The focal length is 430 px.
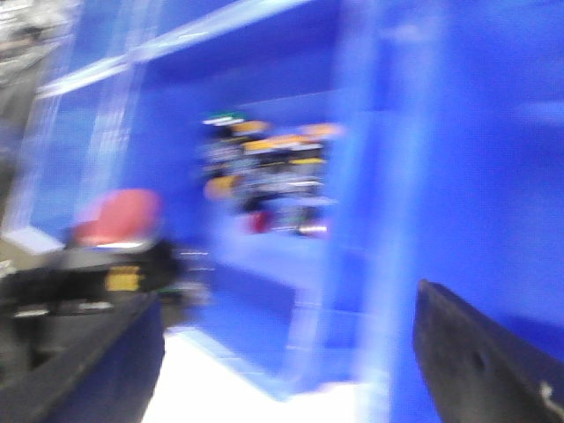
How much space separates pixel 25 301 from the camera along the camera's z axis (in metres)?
0.242

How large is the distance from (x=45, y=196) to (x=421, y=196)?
88.1cm

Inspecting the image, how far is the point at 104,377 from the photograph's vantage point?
0.084 meters

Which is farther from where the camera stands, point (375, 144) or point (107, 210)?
point (375, 144)

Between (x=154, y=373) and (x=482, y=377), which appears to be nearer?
(x=482, y=377)

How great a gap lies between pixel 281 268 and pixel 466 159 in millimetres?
302

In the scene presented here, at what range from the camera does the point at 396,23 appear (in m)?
0.300

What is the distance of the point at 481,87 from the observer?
287 millimetres

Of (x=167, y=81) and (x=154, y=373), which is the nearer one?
(x=154, y=373)

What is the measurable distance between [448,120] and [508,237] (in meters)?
0.119

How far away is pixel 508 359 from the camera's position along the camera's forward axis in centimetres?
7.7

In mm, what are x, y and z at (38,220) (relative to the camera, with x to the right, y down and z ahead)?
(-514, 38, 904)

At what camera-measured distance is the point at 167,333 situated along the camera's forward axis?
0.799 ft

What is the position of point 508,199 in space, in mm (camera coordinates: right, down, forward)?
(165, -2, 322)

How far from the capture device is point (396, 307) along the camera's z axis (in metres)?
0.233

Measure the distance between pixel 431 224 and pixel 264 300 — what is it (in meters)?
0.331

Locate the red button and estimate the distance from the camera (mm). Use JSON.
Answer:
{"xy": [119, 217], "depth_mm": 225}

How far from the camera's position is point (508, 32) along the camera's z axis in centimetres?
30.7
